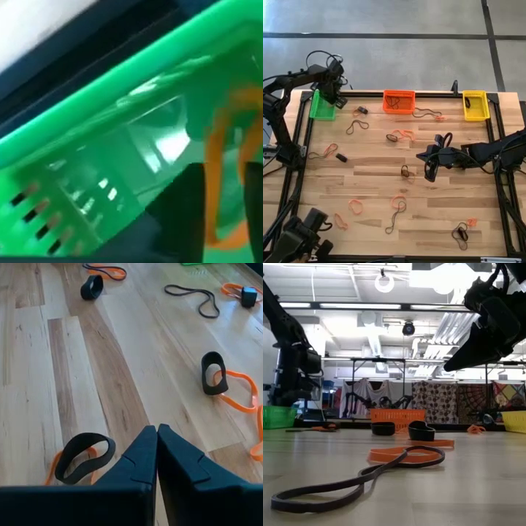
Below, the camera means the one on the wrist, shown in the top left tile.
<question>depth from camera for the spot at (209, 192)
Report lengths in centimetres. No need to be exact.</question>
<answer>12 cm</answer>
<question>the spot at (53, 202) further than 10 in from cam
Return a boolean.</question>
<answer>False</answer>
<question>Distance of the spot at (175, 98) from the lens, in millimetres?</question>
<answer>117 mm</answer>
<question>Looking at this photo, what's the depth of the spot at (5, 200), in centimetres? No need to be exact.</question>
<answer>13 cm</answer>
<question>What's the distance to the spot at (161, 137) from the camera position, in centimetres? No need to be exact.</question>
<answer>12 cm</answer>
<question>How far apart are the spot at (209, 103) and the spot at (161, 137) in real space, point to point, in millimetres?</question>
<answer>20 mm</answer>
